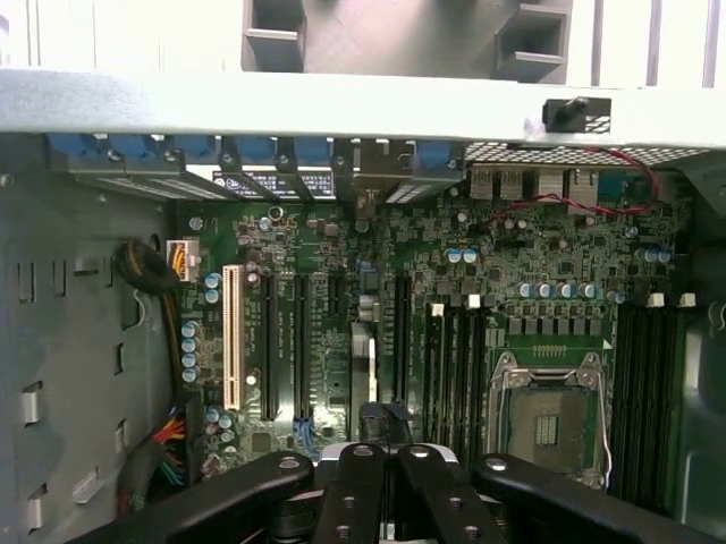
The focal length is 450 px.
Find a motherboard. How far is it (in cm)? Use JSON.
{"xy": [462, 308], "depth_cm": 27.5}
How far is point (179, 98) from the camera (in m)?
0.119
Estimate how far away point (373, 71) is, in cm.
28.3
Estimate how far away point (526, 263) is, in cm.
27.9
